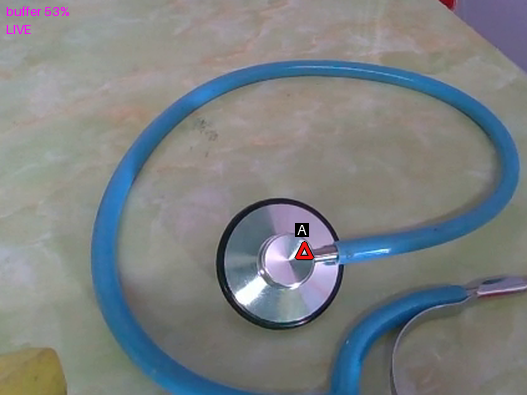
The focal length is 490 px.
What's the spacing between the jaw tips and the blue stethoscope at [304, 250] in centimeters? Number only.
7.5
